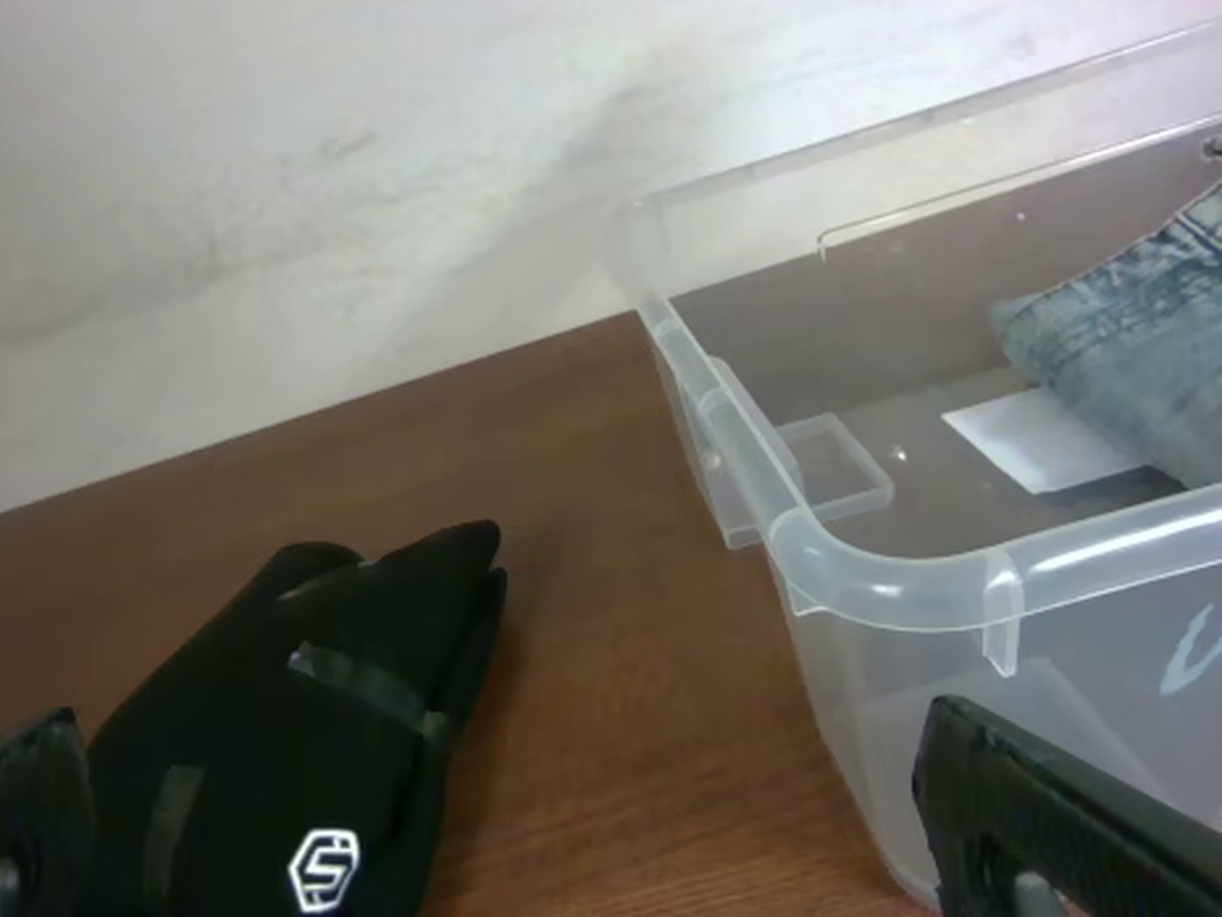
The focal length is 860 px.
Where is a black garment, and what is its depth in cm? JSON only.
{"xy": [271, 750], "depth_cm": 27.2}
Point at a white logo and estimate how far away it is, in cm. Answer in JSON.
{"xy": [329, 852], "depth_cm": 24.8}
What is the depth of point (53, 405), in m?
0.61
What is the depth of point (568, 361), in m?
0.58
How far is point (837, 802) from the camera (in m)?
0.26
